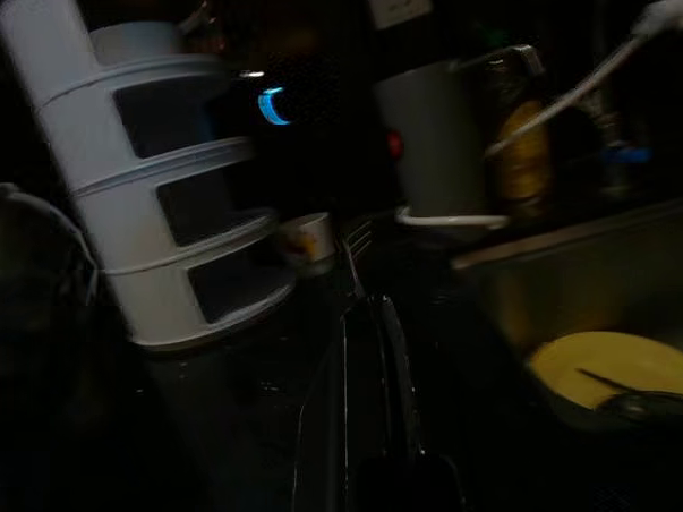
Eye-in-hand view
**Question:** Which of these is closer to the viewer: the spot at pixel (312, 399) or the spot at pixel (536, 229)? Reply in plain English.
**Answer:** The spot at pixel (312, 399) sits closer.

**Question:** i need the depth for the spot at pixel (322, 427)
Report lengths in cm. A rough figure will do. Reply in plain English.
**Answer:** It's roughly 7 cm from the lens.

**Question:** Estimate depth: the yellow plate seen at (612, 372). Report lengths in cm. A rough figure will do. Reply in plain English.
**Answer:** Its depth is about 54 cm.

**Question:** What's the depth to the spot at pixel (420, 85) (cm)? A rough figure will do. Reply in plain English.
**Answer:** Looks like 53 cm.

**Question:** How far into the scene is the spot at pixel (642, 223), counting from the camera (cm)? A rough figure will do. Reply in plain English.
**Answer:** Approximately 56 cm.

**Question:** distance from camera to the spot at pixel (236, 313) (cm)? A rough figure will do. Reply in plain English.
**Answer:** That's 54 cm.

**Question:** How far does the spot at pixel (211, 256) lie from the point of view of this shot (cm)? A rough figure will do. Reply in plain English.
**Answer:** Its depth is about 52 cm.

**Question:** Tell me the distance between the spot at pixel (322, 427) and the yellow plate seen at (612, 372). Report lengths in cm. A rough figure will do. Reply in plain English.
**Answer:** They're about 58 cm apart.

